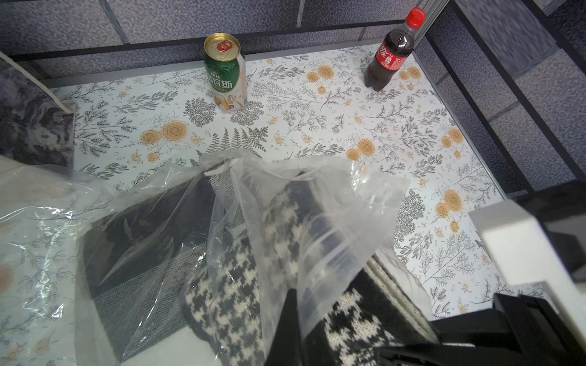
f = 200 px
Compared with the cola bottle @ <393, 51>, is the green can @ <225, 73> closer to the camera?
yes
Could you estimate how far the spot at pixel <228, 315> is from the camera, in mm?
234
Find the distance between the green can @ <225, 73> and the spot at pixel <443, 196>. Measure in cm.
49.3
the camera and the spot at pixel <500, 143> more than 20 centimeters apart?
yes
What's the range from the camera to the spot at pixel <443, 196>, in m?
0.452
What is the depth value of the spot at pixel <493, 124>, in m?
0.533
